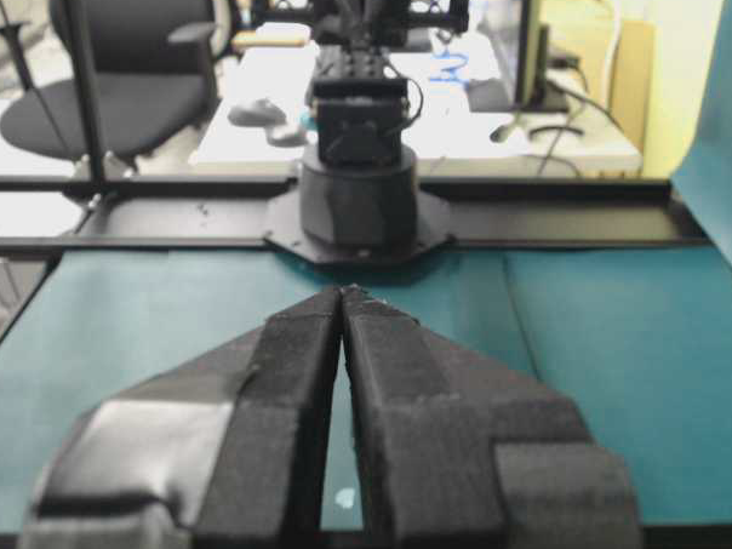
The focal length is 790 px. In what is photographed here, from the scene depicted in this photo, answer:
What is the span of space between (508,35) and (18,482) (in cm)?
97.7

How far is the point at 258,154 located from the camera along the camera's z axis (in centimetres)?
111.0

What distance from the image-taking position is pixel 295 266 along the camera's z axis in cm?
80.8

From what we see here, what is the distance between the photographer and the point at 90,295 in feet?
2.496

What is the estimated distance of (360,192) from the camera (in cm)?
73.6

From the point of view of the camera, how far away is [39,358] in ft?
2.194

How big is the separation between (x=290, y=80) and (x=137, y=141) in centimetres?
54.5

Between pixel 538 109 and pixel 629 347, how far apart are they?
658mm

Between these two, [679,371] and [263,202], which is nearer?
[679,371]

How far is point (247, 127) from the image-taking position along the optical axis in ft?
3.983

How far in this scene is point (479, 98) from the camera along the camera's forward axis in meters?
1.299

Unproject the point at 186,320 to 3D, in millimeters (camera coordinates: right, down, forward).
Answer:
(-164, 42, 719)

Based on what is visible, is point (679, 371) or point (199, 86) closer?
point (679, 371)

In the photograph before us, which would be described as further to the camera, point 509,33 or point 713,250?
point 509,33

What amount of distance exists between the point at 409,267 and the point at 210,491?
738 mm

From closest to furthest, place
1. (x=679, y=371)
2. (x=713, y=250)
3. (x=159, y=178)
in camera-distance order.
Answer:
(x=679, y=371) < (x=713, y=250) < (x=159, y=178)

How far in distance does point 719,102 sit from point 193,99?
152.2 centimetres

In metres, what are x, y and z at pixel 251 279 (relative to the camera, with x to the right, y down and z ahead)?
(-0.114, 0.005, 0.784)

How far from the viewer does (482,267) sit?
80.3cm

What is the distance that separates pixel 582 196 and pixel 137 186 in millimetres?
538

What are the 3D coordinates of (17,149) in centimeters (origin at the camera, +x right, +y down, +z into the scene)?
(-82.6, -29.6, 187.1)

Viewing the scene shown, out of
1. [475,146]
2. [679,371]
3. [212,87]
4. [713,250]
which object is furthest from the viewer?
[212,87]

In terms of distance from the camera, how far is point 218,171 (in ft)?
3.625
